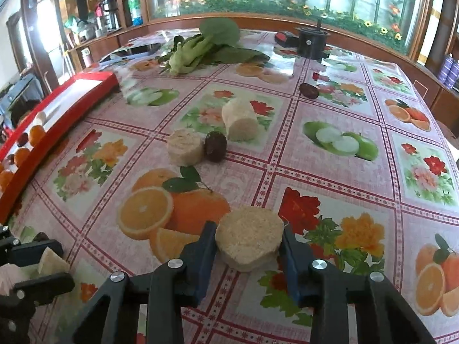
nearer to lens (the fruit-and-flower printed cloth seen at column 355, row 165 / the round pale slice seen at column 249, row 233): the round pale slice
